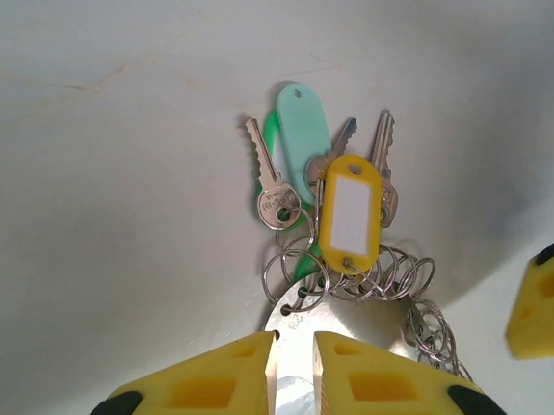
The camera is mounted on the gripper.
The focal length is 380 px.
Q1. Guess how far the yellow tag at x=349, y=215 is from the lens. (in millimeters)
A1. Around 136 millimeters

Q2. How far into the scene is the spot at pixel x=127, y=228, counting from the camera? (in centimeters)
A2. Around 11.9 centimeters

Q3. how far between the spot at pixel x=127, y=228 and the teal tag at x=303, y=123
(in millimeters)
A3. Around 74 millimeters

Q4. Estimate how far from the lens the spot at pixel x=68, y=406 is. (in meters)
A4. Around 0.109 meters

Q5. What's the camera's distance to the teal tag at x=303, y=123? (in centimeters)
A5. Around 14.7 centimeters

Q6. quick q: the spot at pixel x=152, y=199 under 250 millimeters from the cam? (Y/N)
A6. Y

